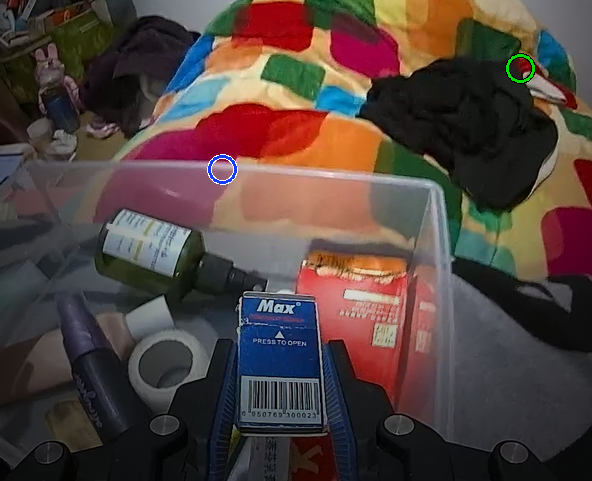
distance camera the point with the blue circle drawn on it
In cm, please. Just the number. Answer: 18.5
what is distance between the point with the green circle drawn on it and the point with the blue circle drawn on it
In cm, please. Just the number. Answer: 69.1
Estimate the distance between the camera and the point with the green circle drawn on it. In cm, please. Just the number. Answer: 59.2
